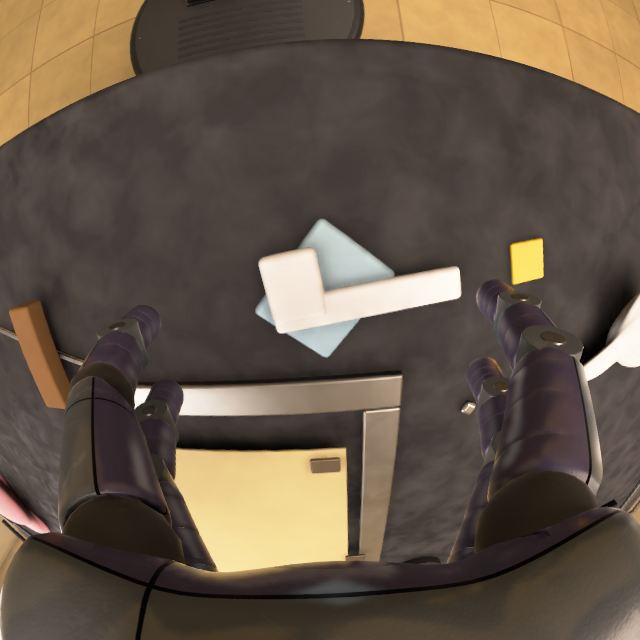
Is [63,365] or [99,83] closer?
[63,365]

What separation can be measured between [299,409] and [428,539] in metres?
0.336

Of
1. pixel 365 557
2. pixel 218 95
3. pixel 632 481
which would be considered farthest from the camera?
pixel 632 481

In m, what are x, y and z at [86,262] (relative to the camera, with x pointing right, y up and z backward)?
(-0.200, 0.049, -0.217)

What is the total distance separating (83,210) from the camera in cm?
20.0

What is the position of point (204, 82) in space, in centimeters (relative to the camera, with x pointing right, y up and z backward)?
(-8.2, 16.8, -17.0)

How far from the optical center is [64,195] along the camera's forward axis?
0.193 metres

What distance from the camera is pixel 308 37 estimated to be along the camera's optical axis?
1.672 ft

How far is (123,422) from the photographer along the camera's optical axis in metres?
0.061

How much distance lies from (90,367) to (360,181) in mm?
192

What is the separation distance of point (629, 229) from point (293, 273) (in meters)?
0.345

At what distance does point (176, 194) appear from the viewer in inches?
7.93

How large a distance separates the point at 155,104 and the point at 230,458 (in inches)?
12.18

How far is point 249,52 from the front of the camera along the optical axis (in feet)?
0.535

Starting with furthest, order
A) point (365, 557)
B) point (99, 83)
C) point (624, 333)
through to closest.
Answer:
point (99, 83) → point (365, 557) → point (624, 333)

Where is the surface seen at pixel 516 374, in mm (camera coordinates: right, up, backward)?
(53, -15, -73)

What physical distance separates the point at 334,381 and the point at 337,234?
11.5 centimetres

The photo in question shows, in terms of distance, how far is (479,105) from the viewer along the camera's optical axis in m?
0.177

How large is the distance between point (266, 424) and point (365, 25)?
110.4 cm

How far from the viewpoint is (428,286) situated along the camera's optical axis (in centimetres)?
21.5

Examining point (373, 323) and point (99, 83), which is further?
point (99, 83)

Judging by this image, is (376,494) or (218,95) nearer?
(218,95)

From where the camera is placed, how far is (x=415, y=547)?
0.389 m
